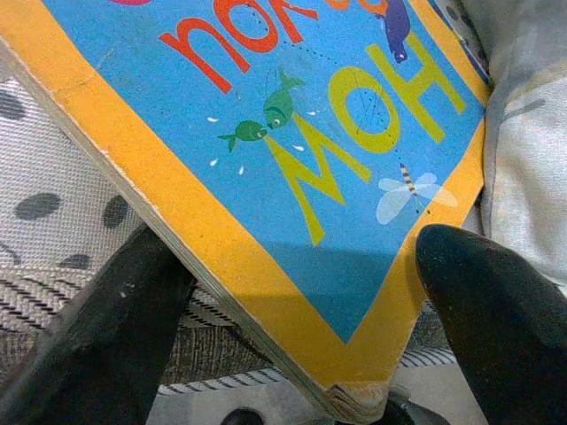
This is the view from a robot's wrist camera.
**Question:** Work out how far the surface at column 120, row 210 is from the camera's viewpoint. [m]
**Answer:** Approx. 0.096 m.

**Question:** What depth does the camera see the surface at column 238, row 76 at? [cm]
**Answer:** Approx. 9.5 cm.

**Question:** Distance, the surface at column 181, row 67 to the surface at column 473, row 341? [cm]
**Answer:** Approx. 9.1 cm.

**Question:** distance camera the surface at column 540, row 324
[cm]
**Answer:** Approx. 6.1 cm.

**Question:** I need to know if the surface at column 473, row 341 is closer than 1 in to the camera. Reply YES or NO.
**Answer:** NO.

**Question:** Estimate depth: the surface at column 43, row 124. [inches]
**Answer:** Approx. 3.5 in.

